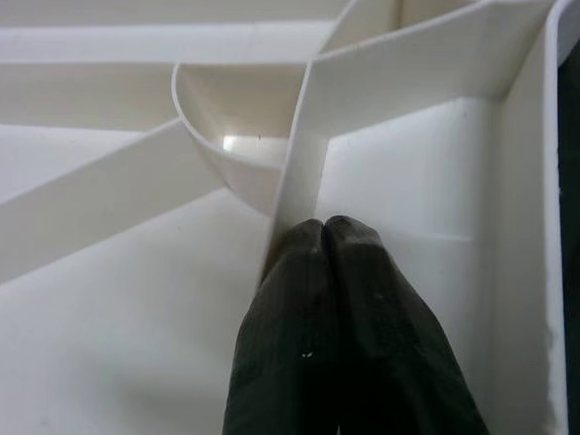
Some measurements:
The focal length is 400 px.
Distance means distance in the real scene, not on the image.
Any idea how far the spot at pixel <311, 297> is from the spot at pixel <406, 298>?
1.5 cm
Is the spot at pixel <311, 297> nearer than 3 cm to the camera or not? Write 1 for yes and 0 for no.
0
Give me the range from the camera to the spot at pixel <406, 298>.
Somewhere near 6.3 cm.
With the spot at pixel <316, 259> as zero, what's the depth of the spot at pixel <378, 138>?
The spot at pixel <378, 138> is 4.8 cm farther back.
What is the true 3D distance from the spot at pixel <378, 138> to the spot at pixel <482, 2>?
Roughly 4.3 cm.
